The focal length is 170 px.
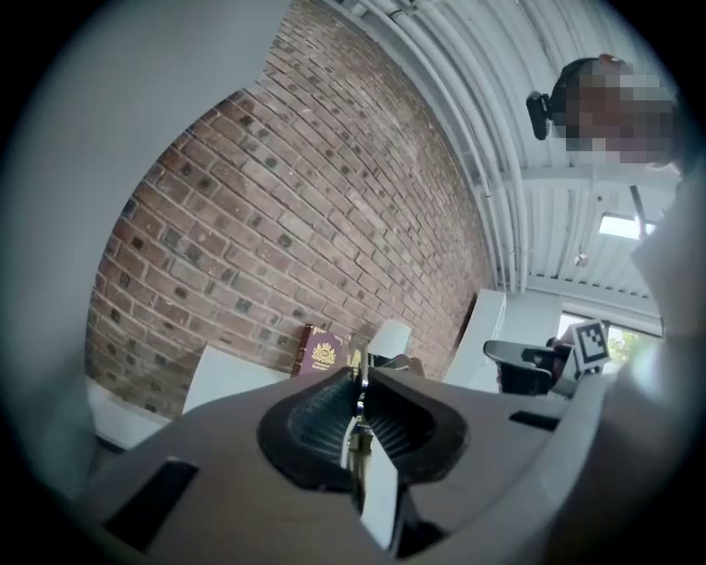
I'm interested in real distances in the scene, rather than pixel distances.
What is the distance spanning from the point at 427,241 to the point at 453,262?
41.0 centimetres

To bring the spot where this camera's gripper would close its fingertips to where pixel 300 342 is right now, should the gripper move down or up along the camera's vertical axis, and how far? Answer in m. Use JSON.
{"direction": "down", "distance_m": 0.145}

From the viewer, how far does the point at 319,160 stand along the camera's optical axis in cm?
49.4

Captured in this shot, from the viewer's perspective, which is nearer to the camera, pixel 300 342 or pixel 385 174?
pixel 300 342

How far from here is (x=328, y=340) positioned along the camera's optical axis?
1.853 ft

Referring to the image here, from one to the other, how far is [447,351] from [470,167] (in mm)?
1699

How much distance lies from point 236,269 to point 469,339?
69.79 inches

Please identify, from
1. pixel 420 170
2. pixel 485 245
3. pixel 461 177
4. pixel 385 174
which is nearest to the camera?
pixel 385 174

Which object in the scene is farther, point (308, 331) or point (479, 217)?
point (479, 217)

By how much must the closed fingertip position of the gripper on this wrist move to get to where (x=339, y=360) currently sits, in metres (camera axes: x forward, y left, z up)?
(0.469, 0.064, -0.235)

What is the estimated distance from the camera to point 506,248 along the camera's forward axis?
152.9 centimetres

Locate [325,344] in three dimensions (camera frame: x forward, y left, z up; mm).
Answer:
(553, 99, -217)

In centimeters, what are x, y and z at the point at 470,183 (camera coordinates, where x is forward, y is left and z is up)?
(119.6, -105.1, 89.7)

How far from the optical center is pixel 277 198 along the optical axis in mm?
449

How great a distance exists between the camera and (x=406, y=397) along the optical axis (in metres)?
0.065

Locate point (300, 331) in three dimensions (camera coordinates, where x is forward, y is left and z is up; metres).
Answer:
(0.561, 0.191, -0.175)

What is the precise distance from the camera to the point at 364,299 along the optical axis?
0.701 meters

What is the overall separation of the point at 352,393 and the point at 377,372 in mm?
24

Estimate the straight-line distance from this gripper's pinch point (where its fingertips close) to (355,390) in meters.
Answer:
0.022

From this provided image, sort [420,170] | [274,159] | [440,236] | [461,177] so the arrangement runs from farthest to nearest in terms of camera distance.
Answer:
1. [461,177]
2. [440,236]
3. [420,170]
4. [274,159]

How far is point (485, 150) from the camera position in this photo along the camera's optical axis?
81.1 centimetres

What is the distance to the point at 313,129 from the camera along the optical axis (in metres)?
0.457

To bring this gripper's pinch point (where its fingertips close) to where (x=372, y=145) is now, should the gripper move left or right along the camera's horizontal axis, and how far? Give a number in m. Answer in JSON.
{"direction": "right", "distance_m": 0.069}

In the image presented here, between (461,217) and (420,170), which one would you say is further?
(461,217)

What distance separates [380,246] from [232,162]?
0.611 m

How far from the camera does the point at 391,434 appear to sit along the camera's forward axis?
2.83 inches

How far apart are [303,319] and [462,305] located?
56.44 inches
